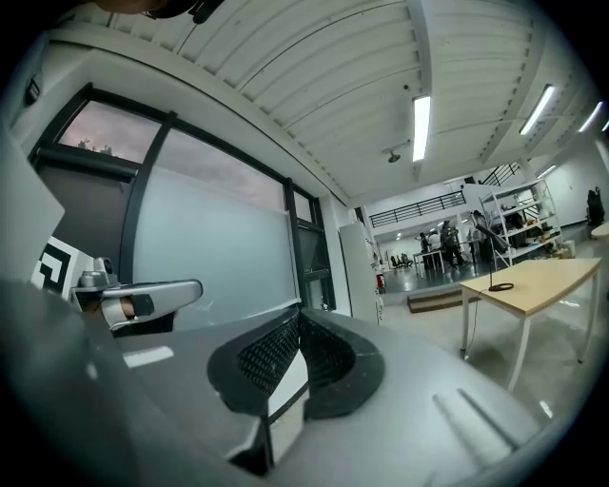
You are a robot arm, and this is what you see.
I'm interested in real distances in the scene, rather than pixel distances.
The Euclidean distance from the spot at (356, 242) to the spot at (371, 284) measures 0.7 m.
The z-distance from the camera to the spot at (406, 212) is 6.9 m.
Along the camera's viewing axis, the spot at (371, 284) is 2.1 m out.
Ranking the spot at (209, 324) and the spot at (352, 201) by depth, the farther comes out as the spot at (352, 201).
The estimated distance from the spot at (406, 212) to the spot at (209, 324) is 9.1 m.
